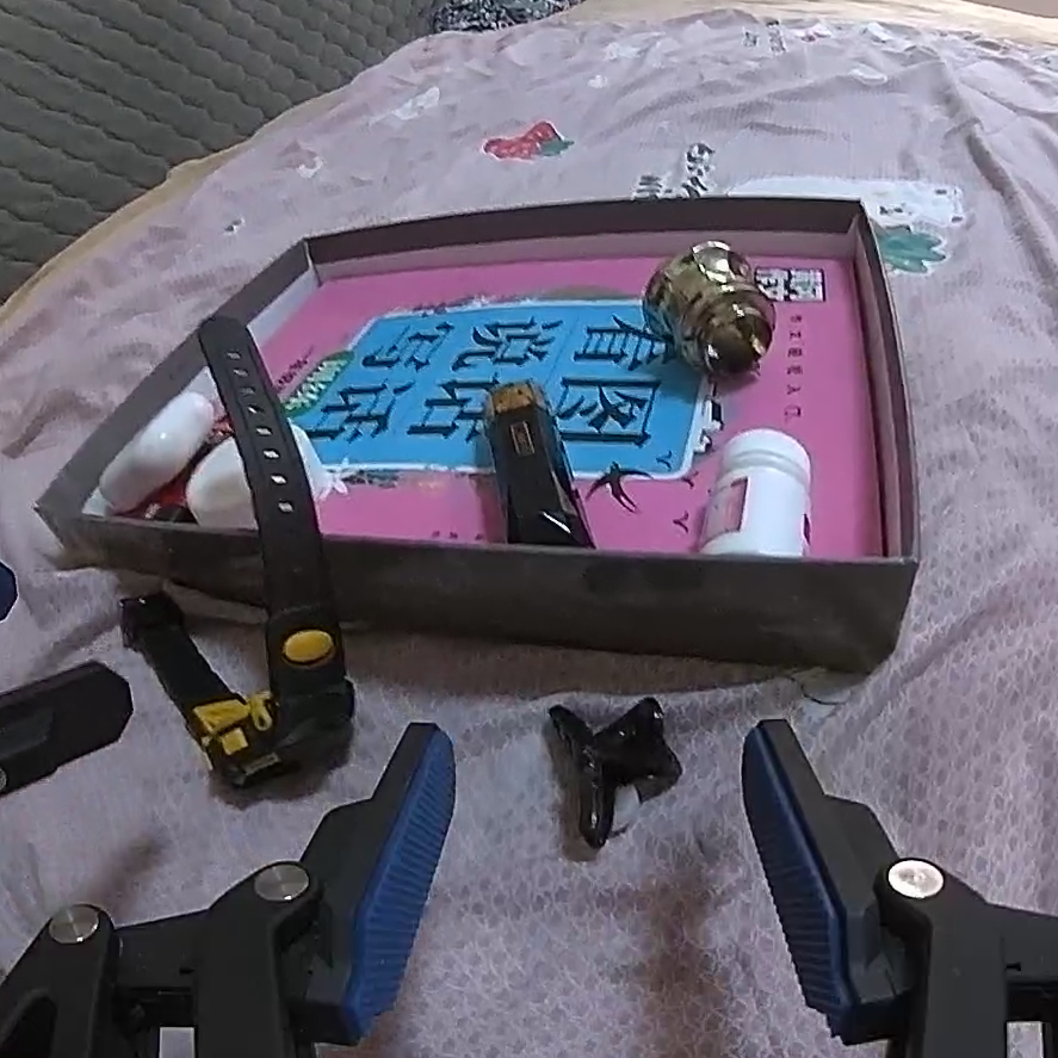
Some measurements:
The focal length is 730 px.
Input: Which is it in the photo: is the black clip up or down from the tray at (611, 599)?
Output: Down.
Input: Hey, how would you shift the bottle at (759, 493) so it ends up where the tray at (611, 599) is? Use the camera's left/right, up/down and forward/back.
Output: 3.5 cm to the left / 2.5 cm down / 0.0 cm forward.
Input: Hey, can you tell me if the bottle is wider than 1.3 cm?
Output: Yes.
